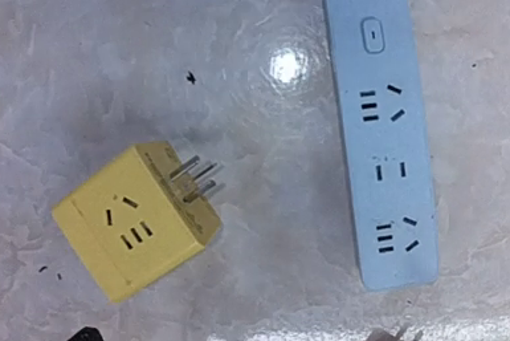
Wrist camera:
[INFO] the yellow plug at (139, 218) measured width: 5.6 centimeters.
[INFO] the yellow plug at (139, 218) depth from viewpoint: 20.7 centimeters.
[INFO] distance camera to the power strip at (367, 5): 24.0 centimeters.
